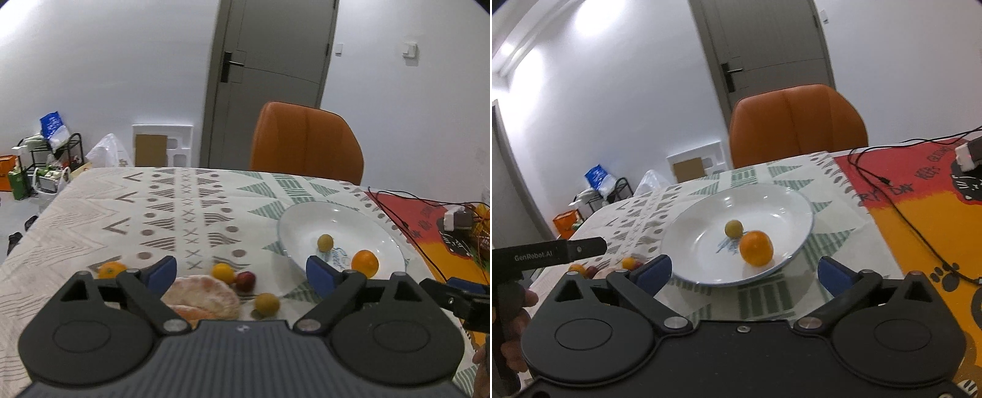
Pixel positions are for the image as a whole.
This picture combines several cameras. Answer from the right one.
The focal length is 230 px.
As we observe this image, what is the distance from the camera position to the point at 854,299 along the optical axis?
2.60 inches

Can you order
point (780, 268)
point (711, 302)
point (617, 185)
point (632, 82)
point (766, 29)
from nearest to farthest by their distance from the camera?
1. point (711, 302)
2. point (780, 268)
3. point (766, 29)
4. point (632, 82)
5. point (617, 185)

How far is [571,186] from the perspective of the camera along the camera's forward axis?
192.1 cm

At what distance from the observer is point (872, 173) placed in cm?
36.6

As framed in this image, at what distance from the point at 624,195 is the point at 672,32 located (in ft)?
4.812

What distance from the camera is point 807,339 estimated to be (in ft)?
0.162

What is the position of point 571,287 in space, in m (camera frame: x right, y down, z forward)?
(-0.068, 0.034, 0.067)

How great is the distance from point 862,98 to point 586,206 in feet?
8.360

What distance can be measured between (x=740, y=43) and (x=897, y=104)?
114.8cm

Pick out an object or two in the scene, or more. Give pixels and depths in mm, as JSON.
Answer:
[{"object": "white plate", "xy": [688, 242], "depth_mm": 327}, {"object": "small yellow-green fruit", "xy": [734, 228], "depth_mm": 312}, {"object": "orange", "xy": [756, 247], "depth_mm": 247}]

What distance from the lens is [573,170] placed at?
6.031 feet

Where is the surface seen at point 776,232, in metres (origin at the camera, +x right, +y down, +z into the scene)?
(0.045, 0.040, 0.308)

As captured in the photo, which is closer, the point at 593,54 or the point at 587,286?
the point at 587,286

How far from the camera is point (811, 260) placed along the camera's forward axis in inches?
10.02

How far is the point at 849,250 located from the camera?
0.243 metres

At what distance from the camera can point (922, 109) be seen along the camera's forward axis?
647 mm

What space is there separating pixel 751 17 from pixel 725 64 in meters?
0.431

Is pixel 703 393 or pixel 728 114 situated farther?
pixel 728 114
